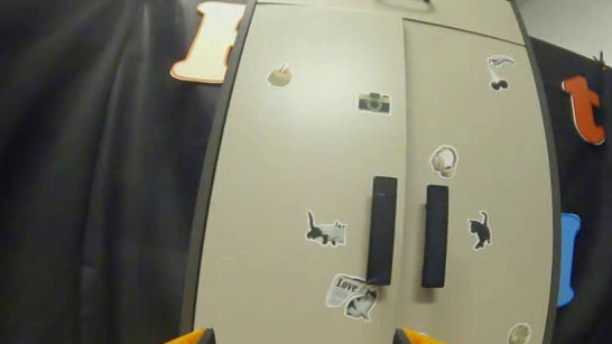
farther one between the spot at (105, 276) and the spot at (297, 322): the spot at (105, 276)
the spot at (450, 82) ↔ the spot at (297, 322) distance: 43.8 centimeters
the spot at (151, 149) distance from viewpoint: 82.2 centimeters
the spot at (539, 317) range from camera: 38.7 centimeters
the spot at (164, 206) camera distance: 79.6 centimeters
